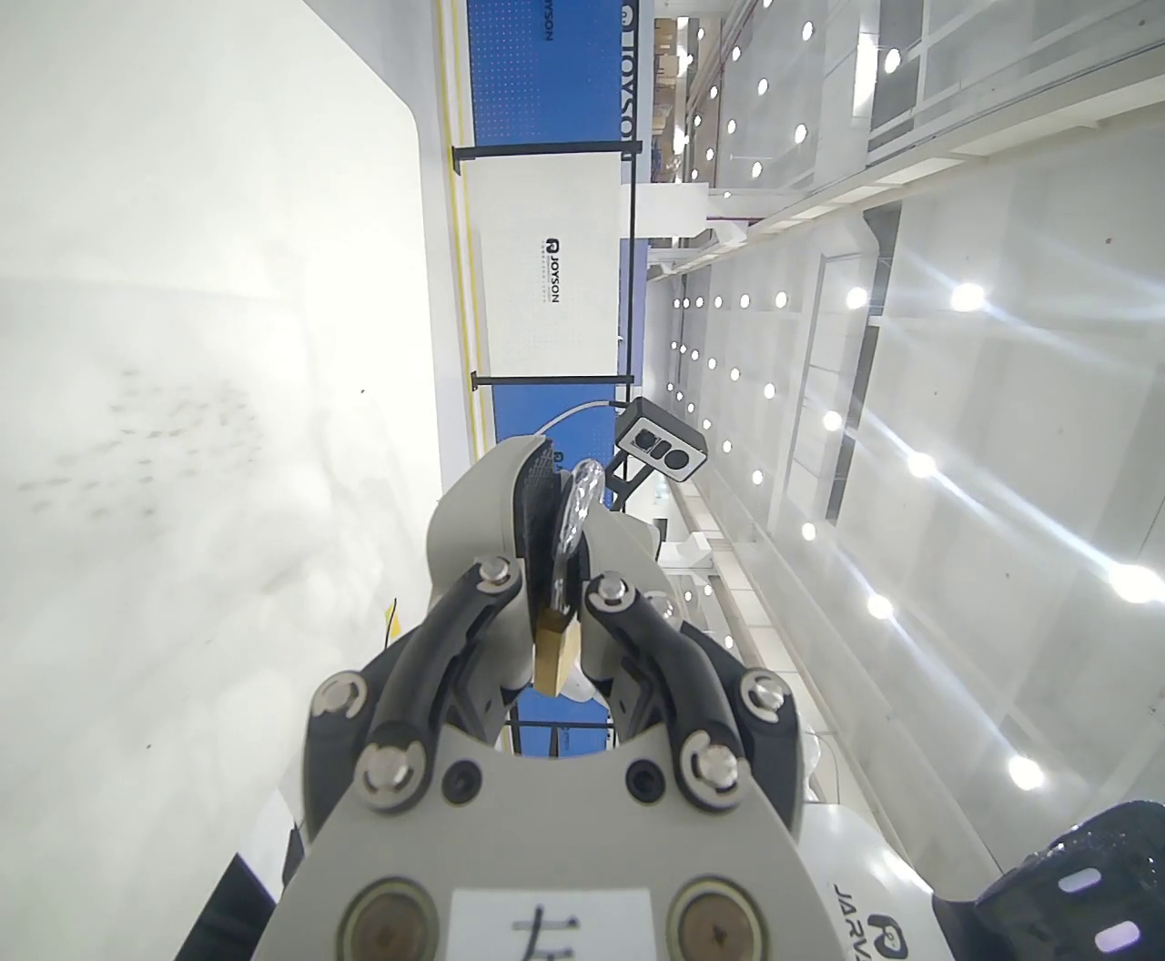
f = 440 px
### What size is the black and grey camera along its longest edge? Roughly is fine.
About 7cm

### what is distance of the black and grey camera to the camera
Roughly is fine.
About 31cm

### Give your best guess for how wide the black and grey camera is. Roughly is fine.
About 4cm

